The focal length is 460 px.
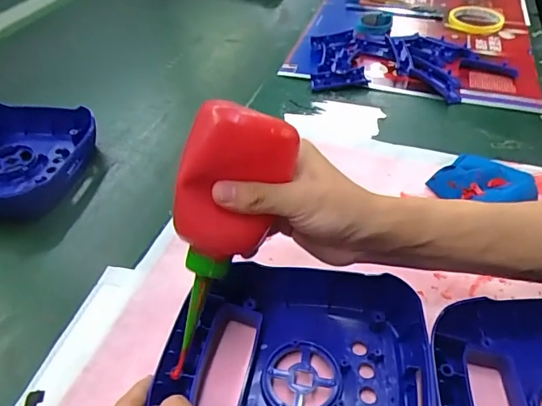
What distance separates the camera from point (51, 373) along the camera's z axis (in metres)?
0.337

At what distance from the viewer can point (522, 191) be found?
45.0 cm

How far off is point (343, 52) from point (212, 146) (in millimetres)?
472

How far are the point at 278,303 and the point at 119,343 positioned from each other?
0.129 metres

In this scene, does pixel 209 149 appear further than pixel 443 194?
No

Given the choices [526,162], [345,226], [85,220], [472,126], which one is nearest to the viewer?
[345,226]

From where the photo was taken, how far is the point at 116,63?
2.834 feet

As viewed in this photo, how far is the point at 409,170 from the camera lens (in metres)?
0.509

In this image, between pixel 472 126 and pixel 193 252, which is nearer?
pixel 193 252

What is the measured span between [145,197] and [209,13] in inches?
20.59

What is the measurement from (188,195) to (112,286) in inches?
6.44

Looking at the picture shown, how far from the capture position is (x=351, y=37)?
2.374 feet

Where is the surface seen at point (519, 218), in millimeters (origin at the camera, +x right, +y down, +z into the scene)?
(174, 11, 320)

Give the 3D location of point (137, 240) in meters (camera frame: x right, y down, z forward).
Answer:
(-0.141, 0.040, 0.486)

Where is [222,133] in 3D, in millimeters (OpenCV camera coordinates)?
(-29, -41, 271)

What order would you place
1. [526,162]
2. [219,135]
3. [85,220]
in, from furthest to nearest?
[526,162] → [85,220] → [219,135]

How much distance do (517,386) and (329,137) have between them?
1.069 ft

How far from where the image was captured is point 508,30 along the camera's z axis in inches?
30.87

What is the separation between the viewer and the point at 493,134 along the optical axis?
1.874 ft

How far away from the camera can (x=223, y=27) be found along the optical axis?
0.887m

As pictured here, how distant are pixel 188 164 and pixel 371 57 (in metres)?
0.504

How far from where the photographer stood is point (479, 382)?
0.338 meters
